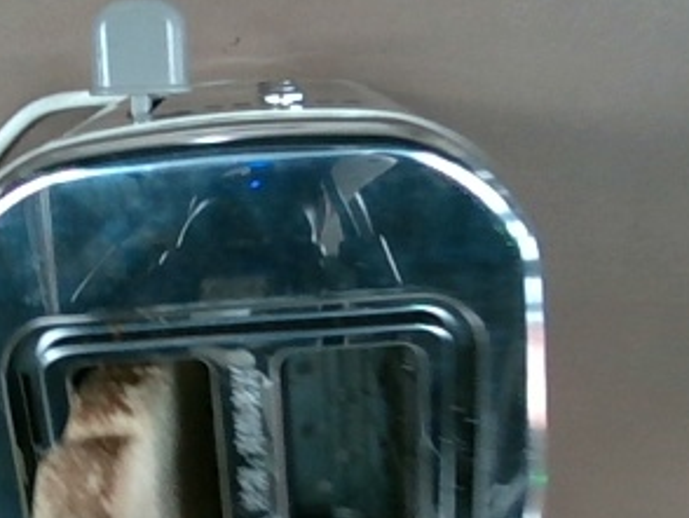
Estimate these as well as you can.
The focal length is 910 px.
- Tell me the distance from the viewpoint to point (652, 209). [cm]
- Maybe 41.8 centimetres.
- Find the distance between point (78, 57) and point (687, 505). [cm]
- Looks like 35.2 centimetres.
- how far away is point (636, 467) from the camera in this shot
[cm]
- 44.9 centimetres.
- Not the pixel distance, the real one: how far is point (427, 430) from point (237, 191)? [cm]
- It's about 7.9 centimetres.
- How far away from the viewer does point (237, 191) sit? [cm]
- That's 21.3 centimetres.
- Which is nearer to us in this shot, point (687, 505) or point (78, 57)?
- Point (78, 57) is in front.
